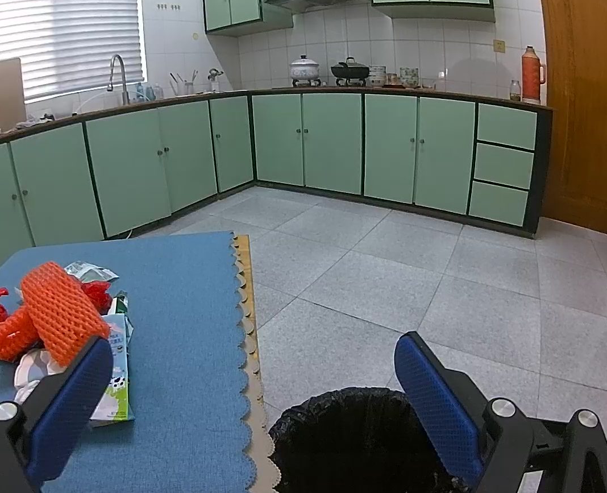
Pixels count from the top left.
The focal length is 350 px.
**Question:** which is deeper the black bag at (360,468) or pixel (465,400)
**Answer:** The black bag at (360,468) sits farther back.

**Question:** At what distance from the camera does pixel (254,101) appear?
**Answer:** Somewhere near 2.55 metres.

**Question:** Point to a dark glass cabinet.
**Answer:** I can't spot any dark glass cabinet.

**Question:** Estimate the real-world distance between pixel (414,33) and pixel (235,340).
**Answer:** About 2.66 metres apart.

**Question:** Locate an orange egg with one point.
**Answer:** I'd need a view that shows the orange egg, and this one doesn't.

